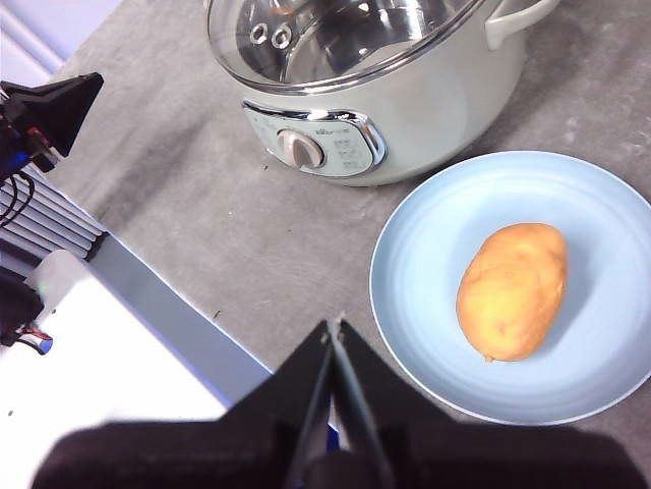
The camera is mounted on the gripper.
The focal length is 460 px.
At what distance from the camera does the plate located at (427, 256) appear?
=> Estimated at 36.5 centimetres.
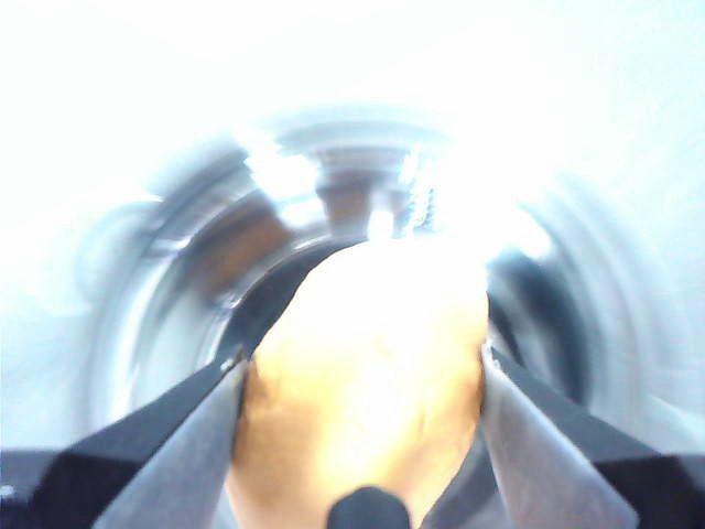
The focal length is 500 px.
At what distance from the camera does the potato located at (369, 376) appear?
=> Estimated at 11.1 centimetres.
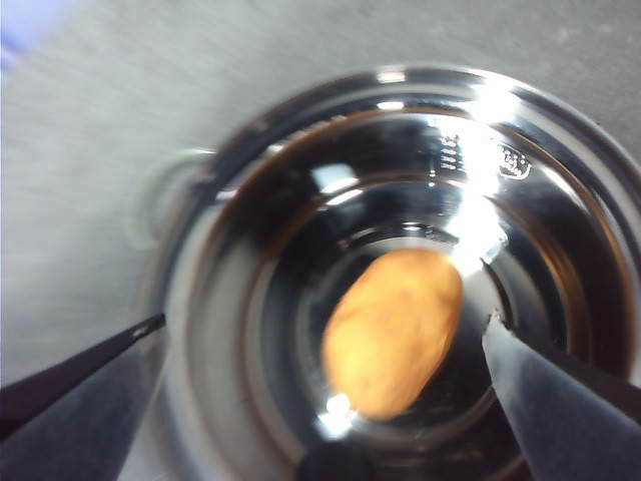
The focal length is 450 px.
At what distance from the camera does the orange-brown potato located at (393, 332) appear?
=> Estimated at 21.5 centimetres.
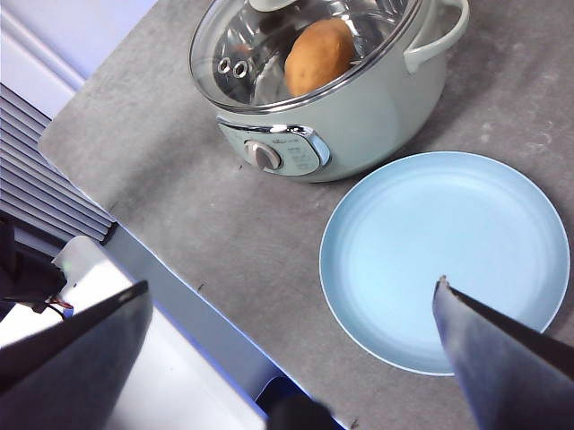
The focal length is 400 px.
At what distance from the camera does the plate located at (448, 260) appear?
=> Estimated at 35.6 centimetres.
